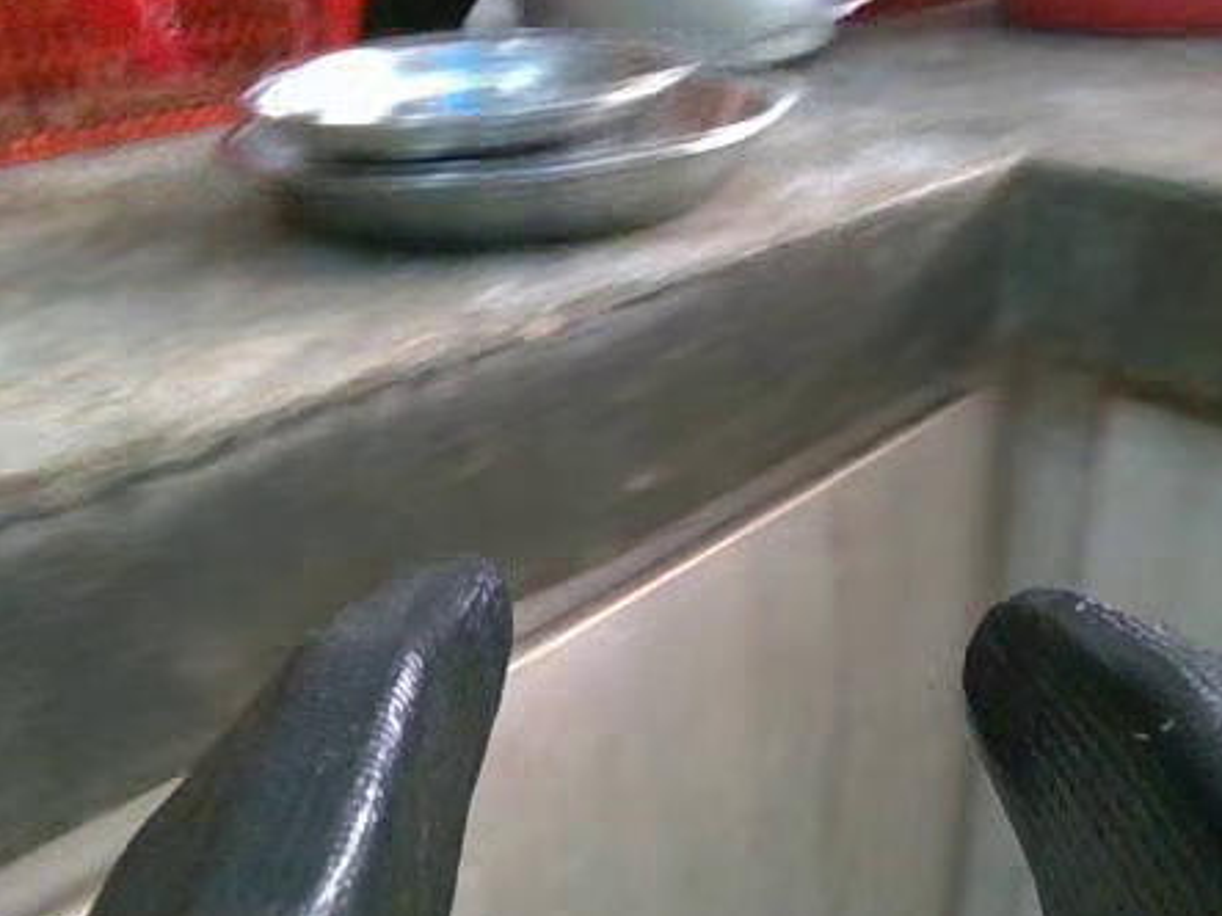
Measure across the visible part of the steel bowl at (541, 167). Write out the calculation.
Real span ≈ 14.7 cm
Edges: (276, 197), (748, 145)
Span in pixels = sqrt((748 - 276)^2 + (197 - 145)^2) = 475 px
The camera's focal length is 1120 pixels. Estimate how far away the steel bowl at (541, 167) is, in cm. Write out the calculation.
Depth = focal length * real span / span in pixels = 1120 * 14.7 / 475 = 34.7 cm
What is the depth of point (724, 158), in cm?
35.2
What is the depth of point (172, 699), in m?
0.246
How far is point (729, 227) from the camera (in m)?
0.348
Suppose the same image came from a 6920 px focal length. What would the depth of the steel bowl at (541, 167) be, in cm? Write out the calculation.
Depth = focal length * real span / span in pixels = 6920 * 14.7 / 475 = 214.2 cm
